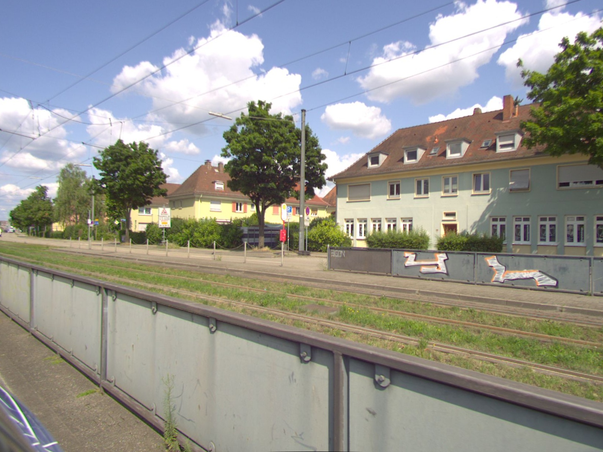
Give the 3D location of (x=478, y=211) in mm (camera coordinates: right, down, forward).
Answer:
(11937, -981, 24872)

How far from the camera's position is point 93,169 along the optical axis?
44.1 meters

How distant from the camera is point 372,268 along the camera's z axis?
12.3 m

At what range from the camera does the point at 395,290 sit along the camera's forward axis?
970 cm

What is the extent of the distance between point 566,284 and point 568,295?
0.95 ft

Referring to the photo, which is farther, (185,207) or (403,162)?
(185,207)

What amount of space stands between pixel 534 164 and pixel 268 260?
1788 centimetres

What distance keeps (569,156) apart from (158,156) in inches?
1638

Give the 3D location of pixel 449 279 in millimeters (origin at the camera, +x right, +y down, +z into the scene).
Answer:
(4206, 1479, 10496)

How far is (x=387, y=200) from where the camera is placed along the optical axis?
29.9 m

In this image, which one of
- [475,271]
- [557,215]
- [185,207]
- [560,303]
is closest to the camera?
[560,303]

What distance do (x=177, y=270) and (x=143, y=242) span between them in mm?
33753

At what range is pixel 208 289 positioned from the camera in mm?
10856

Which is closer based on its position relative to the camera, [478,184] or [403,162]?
[478,184]

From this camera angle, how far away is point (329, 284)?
437 inches

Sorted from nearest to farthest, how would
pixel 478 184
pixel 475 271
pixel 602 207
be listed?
pixel 475 271 < pixel 602 207 < pixel 478 184

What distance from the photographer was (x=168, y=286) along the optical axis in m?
11.8

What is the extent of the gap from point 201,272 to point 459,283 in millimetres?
10214

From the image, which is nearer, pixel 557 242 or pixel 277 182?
pixel 557 242

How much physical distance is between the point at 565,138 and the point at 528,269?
10086 millimetres

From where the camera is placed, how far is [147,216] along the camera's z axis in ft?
228

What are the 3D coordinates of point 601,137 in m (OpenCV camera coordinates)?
(12.88, -3.69, 15.58)

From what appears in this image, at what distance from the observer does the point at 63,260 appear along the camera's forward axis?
25.8 m
